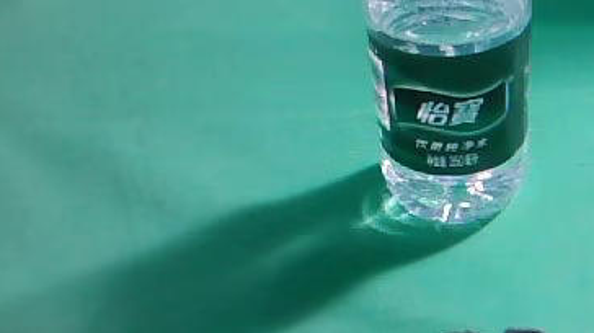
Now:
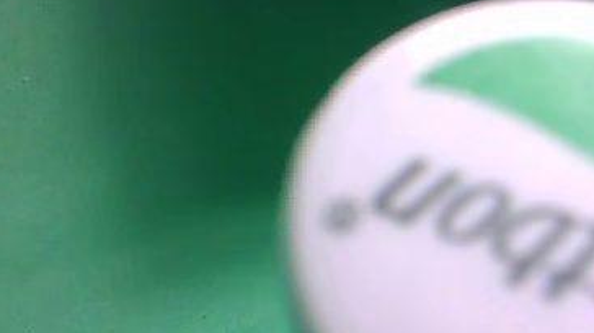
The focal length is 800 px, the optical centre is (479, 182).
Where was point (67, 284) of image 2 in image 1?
[357, 49]
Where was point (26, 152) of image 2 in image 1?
out of view
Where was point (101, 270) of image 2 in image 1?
hidden
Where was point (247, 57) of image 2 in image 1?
out of view
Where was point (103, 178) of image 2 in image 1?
out of view
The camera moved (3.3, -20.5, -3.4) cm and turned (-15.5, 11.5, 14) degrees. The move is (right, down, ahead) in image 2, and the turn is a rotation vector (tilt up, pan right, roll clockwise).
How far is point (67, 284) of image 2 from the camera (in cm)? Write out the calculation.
In image 1: (357, 49)
Lens distortion: small
Corrected for the turn = (357, 49) rotated by (15.5, -11.5, -14) degrees = (105, -143)
Parallax in y = -143 - 284 = -427 px
Pixels from centre = -143 - 182 = -325 px
Depth = (focal length * move down - pixels from centre * move ahead) / parallax = (800 * (-20.5) - (-325) * (-3.4)) / (-427) = (-16400 - 1105) / (-427) = -17505 / (-427) = 41.0 cm
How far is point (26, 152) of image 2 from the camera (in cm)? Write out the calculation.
In image 1: out of view, so can't triangulate
Estimated depth ≈ 45.9 cm
